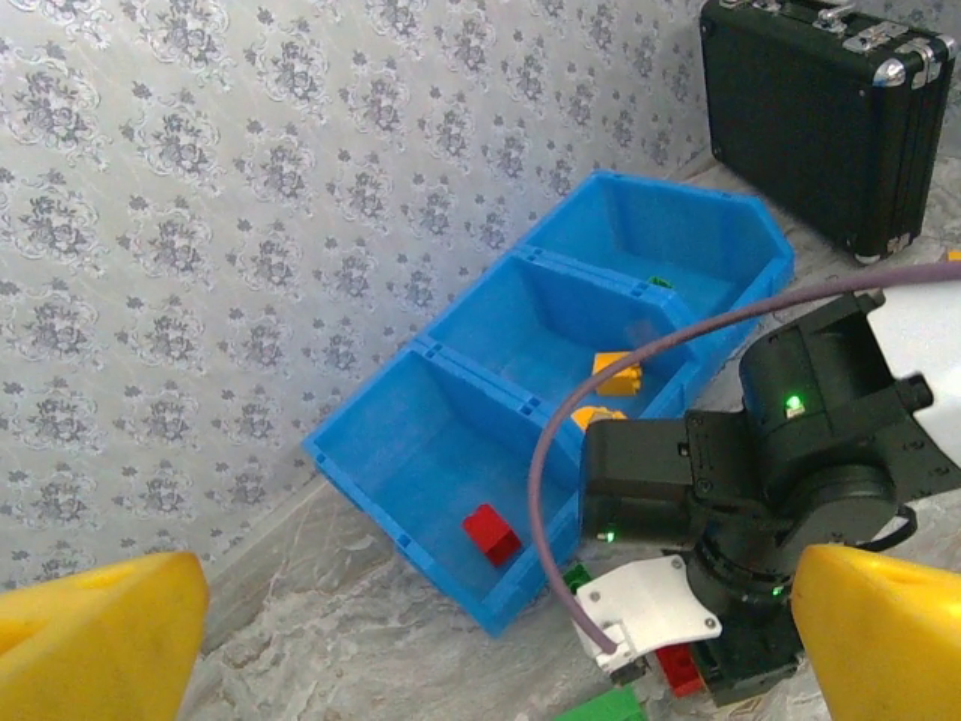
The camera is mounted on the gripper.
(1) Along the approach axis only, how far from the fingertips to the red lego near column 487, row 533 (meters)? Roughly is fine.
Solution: Around 0.33 m
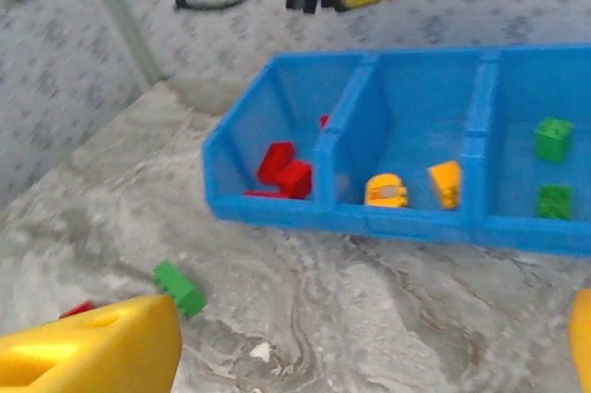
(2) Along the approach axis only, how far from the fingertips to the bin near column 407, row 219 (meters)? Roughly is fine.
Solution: Around 0.34 m
